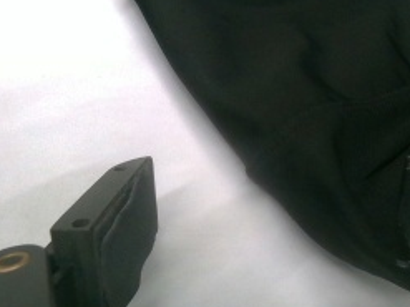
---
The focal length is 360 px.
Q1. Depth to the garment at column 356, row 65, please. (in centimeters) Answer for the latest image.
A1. About 15.3 centimetres.

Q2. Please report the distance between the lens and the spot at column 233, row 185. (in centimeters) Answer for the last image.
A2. About 12.1 centimetres.

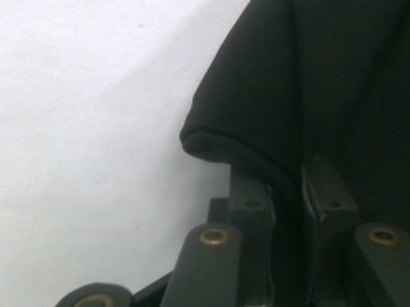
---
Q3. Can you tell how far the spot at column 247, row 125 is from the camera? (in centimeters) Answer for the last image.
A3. About 8.9 centimetres.

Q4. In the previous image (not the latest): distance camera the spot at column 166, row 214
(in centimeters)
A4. About 11.5 centimetres.

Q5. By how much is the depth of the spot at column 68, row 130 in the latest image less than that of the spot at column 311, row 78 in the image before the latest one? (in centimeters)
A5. 3.0 centimetres.

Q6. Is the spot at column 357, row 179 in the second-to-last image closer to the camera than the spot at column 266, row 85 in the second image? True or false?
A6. False.

